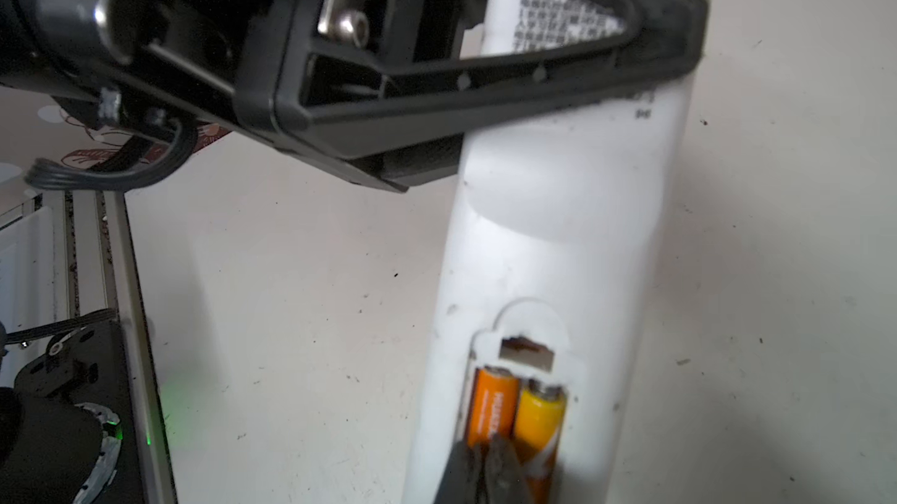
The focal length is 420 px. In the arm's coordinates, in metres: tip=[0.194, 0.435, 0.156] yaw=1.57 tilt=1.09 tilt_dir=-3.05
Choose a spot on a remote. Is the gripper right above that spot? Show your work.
Remote: at (559, 218)
Spot straight below the gripper: (529, 503)
Offset right in the image ≈ 0.023 m
Offset up in the image ≈ 0.038 m
Image right, in the arm's axes = (cos(yaw), sin(yaw)) = (cos(1.57), sin(1.57)) = (0.001, 1.000)
Image up, in the arm's axes = (-sin(yaw), cos(yaw)) = (-1.000, 0.001)
Move = offset right × image right + offset up × image up = 0.023 × (0.001, 1.000) + 0.038 × (-1.000, 0.001) = (-0.038, 0.023) m
New position = tip + move = (0.194, 0.435) + (-0.038, 0.023) = (0.156, 0.458) m
Distance to move = √((-0.038)² + 0.023²) = 0.044 m
Lined up (within 0.02 m)? 0.044 ≥ 0.02, so no
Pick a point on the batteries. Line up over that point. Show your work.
Batteries: at (494, 404)
Spot straight below the gripper: (529, 503)
Offset right in the image ≈ 0.006 m (as if seen from straight overhead; perspective puts the point's pixel left of the landing spot)
Offset up in the image ≈ 0.008 m
Image right, in the arm's axes = (cos(yaw), sin(yaw)) = (cos(1.57), sin(1.57)) = (0.001, 1.000)
Image up, in the arm's axes = (-sin(yaw), cos(yaw)) = (-1.000, 0.001)
Move = offset right × image right + offset up × image up = 0.006 × (0.001, 1.000) + 0.008 × (-1.000, 0.001) = (-0.008, 0.006) m
New position = tip + move = (0.194, 0.435) + (-0.008, 0.006) = (0.186, 0.441) m
Distance to move = √((-0.008)² + 0.006²) = 0.010 m
Already lined up (within 0.02 m)? 0.010 < 0.02, so yes
